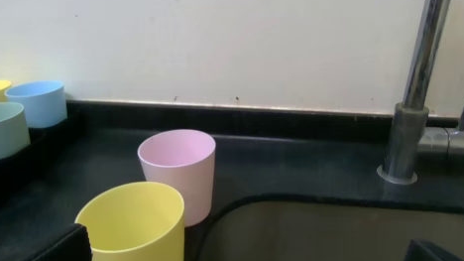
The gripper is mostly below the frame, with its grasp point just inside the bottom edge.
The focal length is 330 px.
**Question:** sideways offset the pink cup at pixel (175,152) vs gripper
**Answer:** Left by 8.1cm

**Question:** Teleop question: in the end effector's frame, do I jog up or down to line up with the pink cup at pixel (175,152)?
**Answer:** Down

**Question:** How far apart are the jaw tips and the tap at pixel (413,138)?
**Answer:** 34.4cm

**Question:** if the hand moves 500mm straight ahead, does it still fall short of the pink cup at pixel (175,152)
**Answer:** No

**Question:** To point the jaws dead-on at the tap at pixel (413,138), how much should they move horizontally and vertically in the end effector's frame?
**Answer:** Right by 19.1cm; down by 10.6cm

